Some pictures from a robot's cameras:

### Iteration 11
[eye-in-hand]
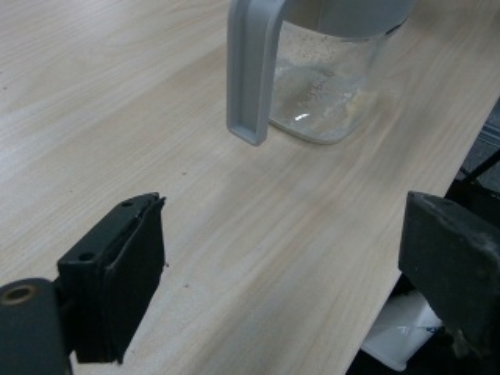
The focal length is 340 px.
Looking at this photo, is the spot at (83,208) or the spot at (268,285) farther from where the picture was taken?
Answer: The spot at (83,208).
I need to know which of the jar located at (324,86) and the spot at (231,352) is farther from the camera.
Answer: The jar located at (324,86).
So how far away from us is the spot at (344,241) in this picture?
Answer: 166 mm.
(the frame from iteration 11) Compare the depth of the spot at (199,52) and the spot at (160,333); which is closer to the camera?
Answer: The spot at (160,333).
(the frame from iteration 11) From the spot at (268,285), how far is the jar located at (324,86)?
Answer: 112 mm.

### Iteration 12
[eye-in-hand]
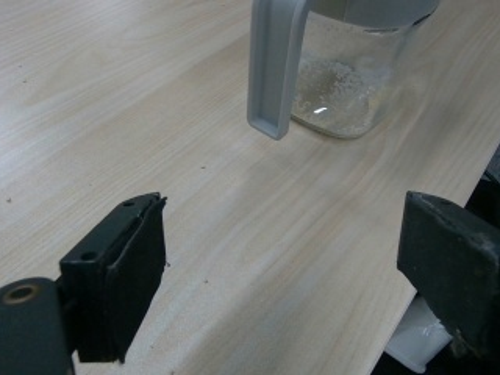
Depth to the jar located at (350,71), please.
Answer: 164 mm.
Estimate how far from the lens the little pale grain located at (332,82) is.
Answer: 172 mm.
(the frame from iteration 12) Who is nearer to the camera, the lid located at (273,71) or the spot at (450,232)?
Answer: The spot at (450,232).
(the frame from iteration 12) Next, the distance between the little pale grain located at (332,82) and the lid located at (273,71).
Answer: 41 mm.
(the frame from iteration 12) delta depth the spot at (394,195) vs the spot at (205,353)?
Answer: 46 mm.
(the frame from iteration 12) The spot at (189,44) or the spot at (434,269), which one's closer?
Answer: The spot at (434,269).
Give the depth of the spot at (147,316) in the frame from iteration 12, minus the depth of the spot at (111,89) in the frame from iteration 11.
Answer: -94 mm.
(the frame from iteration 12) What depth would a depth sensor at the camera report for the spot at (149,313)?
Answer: 140 mm.
